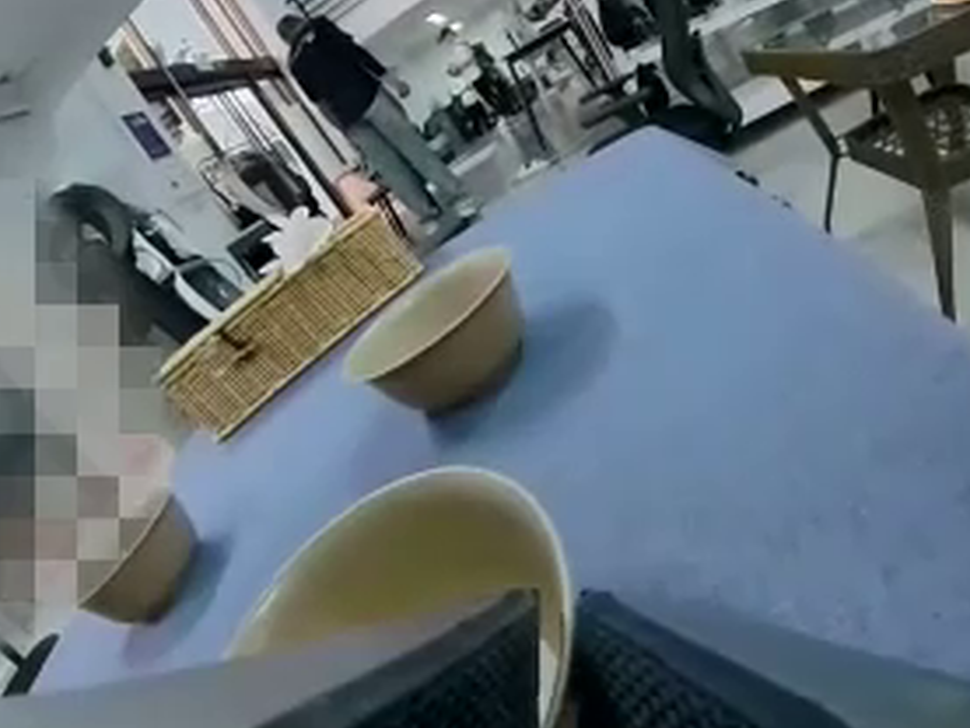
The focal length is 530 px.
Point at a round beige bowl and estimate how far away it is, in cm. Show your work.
Location: (449, 337)
Opposite edges: (377, 387), (517, 294)
Size in the image = sqrt((517 - 377)^2 + (387 - 294)^2) = 168 px
Physical size ≈ 8.9 cm
Depth = focal length * physical size / size in the image = 530 * 8.9 / 168 = 28.1 cm
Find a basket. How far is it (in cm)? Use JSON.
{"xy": [299, 313], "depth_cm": 54.0}
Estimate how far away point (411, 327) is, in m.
0.342
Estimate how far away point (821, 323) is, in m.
0.199
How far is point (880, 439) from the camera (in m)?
0.146
